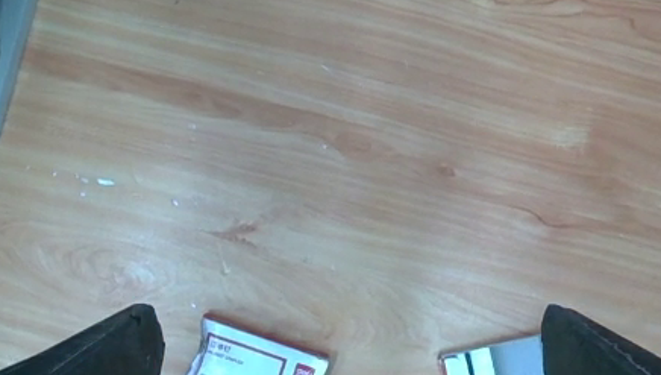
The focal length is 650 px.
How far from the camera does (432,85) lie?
340 millimetres

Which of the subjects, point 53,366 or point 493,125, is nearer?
point 53,366

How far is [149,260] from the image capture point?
0.34 metres

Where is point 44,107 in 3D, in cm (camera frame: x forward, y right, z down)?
(34.8, -14.8, -4.1)

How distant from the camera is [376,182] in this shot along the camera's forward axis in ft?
1.11

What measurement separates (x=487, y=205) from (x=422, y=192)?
3.4 centimetres

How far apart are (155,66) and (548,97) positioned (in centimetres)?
20.4

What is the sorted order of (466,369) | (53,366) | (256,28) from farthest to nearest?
(256,28), (466,369), (53,366)

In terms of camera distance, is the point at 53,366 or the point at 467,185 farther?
the point at 467,185

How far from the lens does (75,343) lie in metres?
0.12

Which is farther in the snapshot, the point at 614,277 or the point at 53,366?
the point at 614,277

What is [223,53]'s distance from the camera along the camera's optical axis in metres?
0.34

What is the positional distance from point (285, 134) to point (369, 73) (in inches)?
2.09

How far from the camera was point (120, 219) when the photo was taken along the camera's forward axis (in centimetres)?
34.3

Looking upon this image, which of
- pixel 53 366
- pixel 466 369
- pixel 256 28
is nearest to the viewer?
pixel 53 366

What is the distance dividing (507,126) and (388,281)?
0.10m

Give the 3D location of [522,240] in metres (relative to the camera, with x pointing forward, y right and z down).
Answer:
(0.333, 0.100, 0.028)

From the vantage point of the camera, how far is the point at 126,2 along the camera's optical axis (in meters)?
0.35

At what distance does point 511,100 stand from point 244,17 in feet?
0.47

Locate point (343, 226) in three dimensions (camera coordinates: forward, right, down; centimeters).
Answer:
(33.7, 0.7, 2.1)

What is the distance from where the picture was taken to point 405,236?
0.34 m

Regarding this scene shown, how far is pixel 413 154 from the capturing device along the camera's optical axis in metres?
0.34

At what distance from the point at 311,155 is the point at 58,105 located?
0.14m
